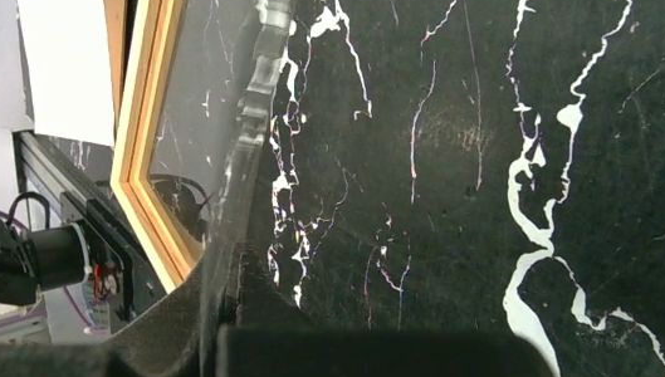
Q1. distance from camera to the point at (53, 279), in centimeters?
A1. 50.8 centimeters

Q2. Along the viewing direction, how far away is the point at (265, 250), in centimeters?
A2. 30.0 centimeters

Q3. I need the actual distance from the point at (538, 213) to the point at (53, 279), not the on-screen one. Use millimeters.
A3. 479 millimeters

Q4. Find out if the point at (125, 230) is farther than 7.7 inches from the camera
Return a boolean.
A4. true

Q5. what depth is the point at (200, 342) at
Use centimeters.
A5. 7.6 centimeters

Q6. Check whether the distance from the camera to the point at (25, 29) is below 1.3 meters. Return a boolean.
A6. true

